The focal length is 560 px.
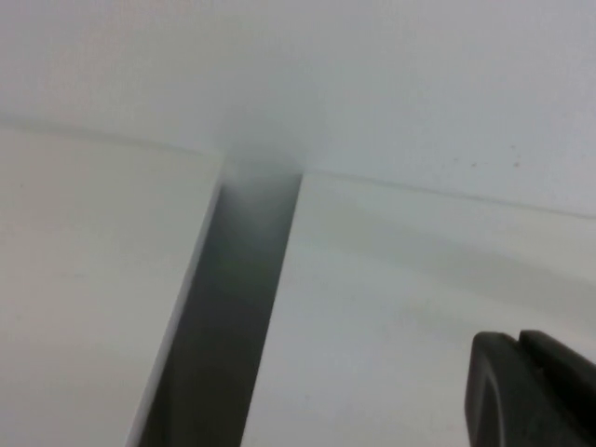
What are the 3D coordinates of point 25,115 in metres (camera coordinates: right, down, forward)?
(-0.306, -0.132, 0.647)

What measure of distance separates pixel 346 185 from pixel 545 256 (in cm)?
21.4

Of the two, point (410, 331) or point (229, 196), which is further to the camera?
point (229, 196)

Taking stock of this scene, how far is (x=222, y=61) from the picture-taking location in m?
0.580

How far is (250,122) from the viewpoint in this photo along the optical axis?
615 millimetres

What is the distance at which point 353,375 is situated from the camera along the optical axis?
0.382 meters

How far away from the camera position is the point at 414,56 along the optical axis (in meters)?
0.557

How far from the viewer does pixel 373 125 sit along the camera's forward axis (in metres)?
0.602

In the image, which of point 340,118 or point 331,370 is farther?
point 340,118

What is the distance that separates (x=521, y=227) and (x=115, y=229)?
40.5cm

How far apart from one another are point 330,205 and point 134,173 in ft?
0.685

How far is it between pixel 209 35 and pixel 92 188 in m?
0.192

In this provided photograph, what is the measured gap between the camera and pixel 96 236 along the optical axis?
1.623 ft

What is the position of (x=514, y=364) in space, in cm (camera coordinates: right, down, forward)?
(3.8, 2.3, 9.7)

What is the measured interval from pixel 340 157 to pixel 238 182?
123 mm

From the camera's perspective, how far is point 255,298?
2.490 feet

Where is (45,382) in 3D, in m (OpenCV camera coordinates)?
(-0.154, 0.093, 0.350)

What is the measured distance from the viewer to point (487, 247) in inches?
21.58

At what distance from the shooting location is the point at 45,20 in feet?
1.909

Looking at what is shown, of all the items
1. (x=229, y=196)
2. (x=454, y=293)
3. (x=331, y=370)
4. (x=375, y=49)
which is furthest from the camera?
(x=229, y=196)

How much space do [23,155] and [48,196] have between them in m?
0.095

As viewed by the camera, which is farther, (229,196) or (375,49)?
(229,196)

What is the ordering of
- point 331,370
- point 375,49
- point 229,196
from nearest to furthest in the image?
point 331,370 < point 375,49 < point 229,196
